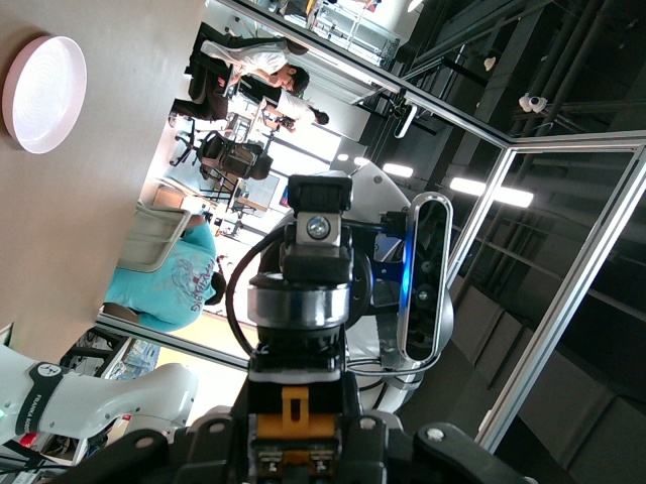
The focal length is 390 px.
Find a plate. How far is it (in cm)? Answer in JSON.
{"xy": [43, 93], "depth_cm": 58.4}
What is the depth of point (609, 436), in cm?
216.9
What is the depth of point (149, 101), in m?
1.03
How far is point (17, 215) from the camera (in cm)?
65.3
